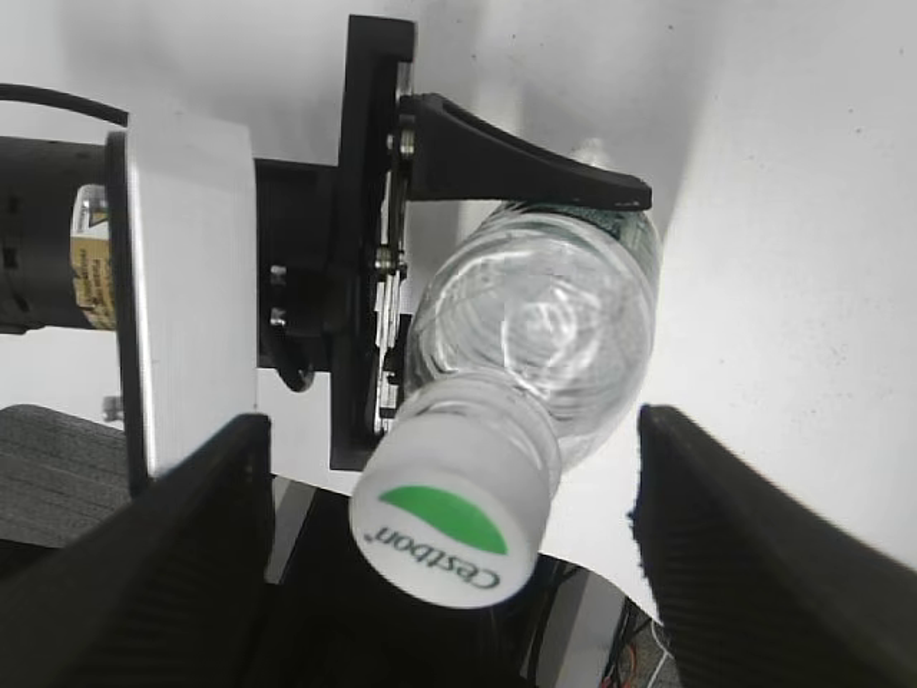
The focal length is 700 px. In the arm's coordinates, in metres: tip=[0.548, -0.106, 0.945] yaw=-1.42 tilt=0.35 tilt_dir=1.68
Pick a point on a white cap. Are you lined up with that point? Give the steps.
White cap: at (450, 502)
Where the gripper would land: (455, 464)
Offset right in the picture ≈ 0.003 m
Offset up in the picture ≈ -0.001 m
Picture right, in the arm's axes = (cos(yaw), sin(yaw)) = (cos(-1.42), sin(-1.42)) = (0.150, -0.989)
Picture up, in the arm's axes = (-sin(yaw), cos(yaw)) = (0.989, 0.150)
Move = offset right * picture right + offset up * picture up = 0.003 * (0.150, -0.989) + (-0.001) * (0.989, 0.150) = (-0.001, -0.003) m
Target = tip + move = (0.548, -0.106) + (-0.001, -0.003) = (0.547, -0.109) m
Distance to move = sqrt((-0.001)^2 + (-0.003)^2) = 0.003 m
Lined up (within 0.02 m)? 0.003 < 0.02, so yes
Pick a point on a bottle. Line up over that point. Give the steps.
Bottle: at (530, 337)
Where the gripper would land: (455, 464)
Offset right in the picture ≈ 0.003 m
Offset up in the picture ≈ 0.006 m
Picture right, in the arm's axes = (cos(yaw), sin(yaw)) = (cos(-1.42), sin(-1.42)) = (0.150, -0.989)
Picture up, in the arm's axes = (-sin(yaw), cos(yaw)) = (0.989, 0.150)
Move = offset right * picture right + offset up * picture up = 0.003 * (0.150, -0.989) + 0.006 * (0.989, 0.150) = (0.006, -0.002) m
Target = tip + move = (0.548, -0.106) + (0.006, -0.002) = (0.554, -0.108) m
Distance to move = sqrt(0.006^2 + (-0.002)^2) = 0.006 m
Lined up to begin with (within 0.02 m)? 0.006 < 0.02, so yes
